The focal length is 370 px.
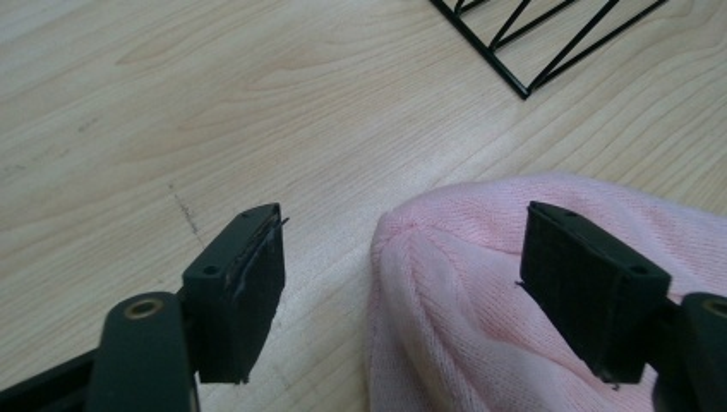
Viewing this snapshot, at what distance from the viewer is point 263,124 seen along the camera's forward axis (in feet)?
0.643

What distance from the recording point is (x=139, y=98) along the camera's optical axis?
19.8 cm

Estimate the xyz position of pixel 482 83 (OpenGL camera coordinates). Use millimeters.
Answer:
(66, 69, -207)

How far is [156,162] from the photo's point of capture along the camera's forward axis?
18.8 centimetres

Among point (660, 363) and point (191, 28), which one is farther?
point (191, 28)

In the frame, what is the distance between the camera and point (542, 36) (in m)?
0.218

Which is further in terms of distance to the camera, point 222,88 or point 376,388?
point 222,88

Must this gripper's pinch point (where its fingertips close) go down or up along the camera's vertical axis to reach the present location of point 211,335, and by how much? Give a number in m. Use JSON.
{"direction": "down", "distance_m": 0.017}

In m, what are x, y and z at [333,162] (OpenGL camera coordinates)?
(-0.016, 0.023, -0.191)

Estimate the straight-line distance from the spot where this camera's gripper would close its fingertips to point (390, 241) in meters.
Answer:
0.026

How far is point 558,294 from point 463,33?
0.581 ft

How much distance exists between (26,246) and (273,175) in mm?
119

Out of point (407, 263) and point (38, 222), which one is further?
point (38, 222)

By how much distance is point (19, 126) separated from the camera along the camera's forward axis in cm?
19.1

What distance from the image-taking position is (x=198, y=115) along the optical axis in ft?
0.644

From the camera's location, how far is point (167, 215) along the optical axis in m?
0.180

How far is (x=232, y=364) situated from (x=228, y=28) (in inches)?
7.94

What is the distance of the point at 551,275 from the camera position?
0.291 ft

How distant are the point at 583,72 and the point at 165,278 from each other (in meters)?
0.247

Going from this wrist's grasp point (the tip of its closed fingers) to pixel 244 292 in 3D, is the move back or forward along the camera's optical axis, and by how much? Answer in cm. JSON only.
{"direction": "back", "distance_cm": 3.9}

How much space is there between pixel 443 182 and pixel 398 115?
44mm

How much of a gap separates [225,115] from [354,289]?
113mm

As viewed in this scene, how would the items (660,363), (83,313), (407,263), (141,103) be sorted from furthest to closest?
(141,103) > (83,313) > (407,263) > (660,363)

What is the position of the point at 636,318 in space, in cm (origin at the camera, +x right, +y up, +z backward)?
(5.0, -2.1, -6.8)

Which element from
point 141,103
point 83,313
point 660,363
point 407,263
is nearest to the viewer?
point 660,363

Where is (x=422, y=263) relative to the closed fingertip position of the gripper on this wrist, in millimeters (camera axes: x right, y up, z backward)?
(11, -12, -15)

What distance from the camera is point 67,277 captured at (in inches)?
6.71
